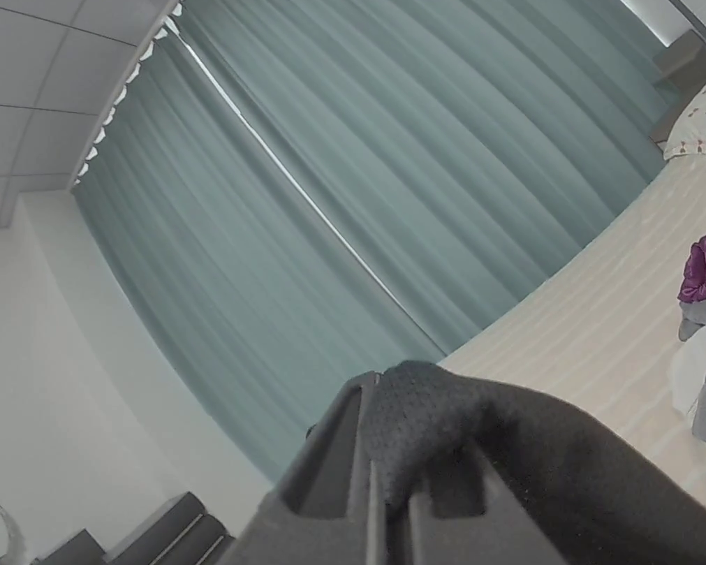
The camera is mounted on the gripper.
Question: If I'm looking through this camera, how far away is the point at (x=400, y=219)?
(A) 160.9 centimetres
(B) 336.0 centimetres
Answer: A

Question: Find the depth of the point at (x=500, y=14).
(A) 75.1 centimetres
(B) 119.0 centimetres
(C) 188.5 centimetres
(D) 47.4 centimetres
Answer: B

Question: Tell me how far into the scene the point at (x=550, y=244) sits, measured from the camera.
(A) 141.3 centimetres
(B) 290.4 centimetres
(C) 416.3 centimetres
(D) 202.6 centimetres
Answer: A

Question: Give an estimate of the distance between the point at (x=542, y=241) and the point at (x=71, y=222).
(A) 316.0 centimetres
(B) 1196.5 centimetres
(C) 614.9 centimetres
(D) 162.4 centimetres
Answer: A

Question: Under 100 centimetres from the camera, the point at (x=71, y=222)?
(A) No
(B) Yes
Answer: A

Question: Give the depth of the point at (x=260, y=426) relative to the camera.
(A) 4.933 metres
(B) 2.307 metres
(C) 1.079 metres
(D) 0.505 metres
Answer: B

